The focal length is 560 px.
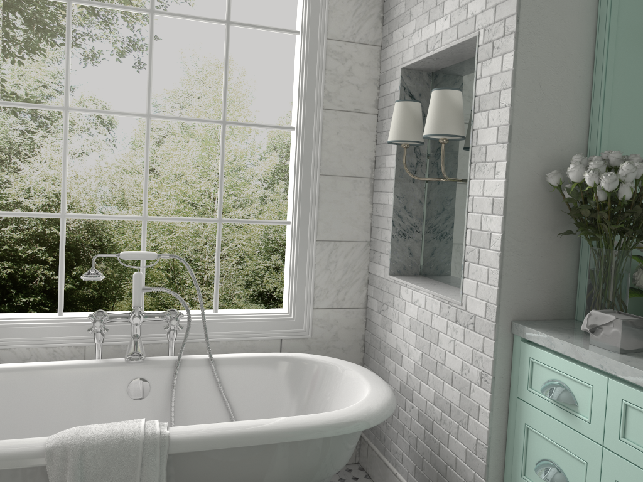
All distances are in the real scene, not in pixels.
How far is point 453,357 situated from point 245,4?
687 cm

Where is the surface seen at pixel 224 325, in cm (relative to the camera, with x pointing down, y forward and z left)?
(58, 297, 52)

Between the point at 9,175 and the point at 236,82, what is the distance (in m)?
3.22

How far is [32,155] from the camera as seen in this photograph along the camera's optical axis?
23.7 feet

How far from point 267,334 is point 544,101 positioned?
1837 mm

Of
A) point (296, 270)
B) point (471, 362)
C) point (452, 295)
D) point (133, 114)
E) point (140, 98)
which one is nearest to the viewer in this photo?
point (471, 362)

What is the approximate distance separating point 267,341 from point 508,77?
1.85 meters

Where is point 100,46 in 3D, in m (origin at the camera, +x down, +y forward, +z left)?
(-2.27, 7.38, 2.93)

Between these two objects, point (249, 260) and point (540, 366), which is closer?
point (540, 366)

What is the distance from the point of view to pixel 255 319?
3023 mm

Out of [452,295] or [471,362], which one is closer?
[471,362]

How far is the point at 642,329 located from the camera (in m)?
1.74

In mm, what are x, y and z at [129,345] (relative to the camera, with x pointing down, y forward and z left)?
(598, 2601, 900)

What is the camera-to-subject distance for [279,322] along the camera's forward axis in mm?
3068

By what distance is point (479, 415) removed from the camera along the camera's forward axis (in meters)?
2.15

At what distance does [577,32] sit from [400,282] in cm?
138

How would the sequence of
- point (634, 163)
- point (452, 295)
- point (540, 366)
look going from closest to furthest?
1. point (634, 163)
2. point (540, 366)
3. point (452, 295)

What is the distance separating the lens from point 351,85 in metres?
3.11

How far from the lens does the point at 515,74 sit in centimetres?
203

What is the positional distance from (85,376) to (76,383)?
45 millimetres

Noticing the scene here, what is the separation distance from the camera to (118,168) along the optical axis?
297 inches

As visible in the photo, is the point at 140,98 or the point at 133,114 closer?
the point at 133,114

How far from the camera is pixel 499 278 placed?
2.06 meters
